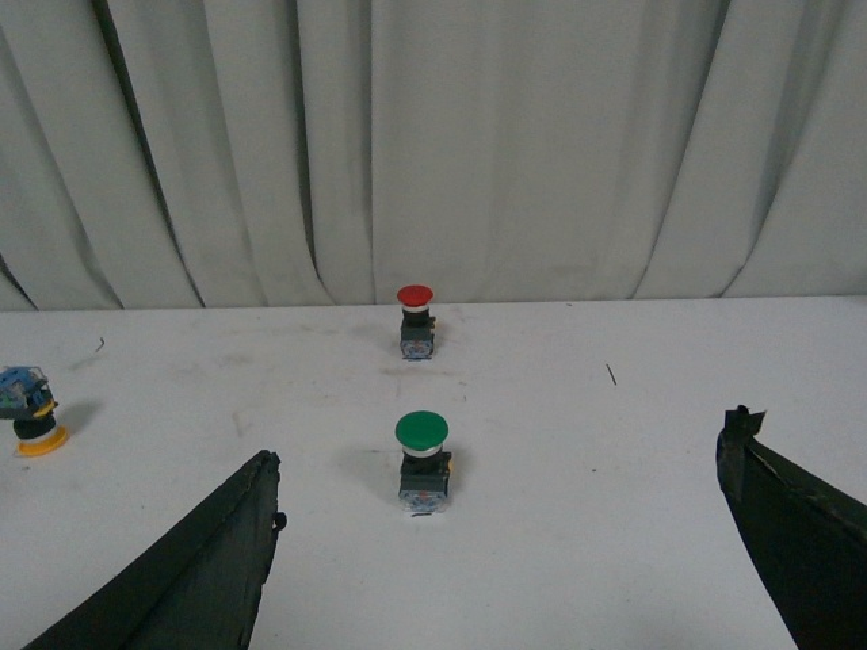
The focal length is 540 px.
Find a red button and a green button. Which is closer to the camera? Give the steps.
Red button: at (416, 294), depth ≈ 57.3 cm
Green button: at (423, 429), depth ≈ 38.5 cm
Compare the depths: 38.5 < 57.3
Answer: green button
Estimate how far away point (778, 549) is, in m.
0.085
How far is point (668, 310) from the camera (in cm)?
68.2
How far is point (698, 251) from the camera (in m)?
0.660
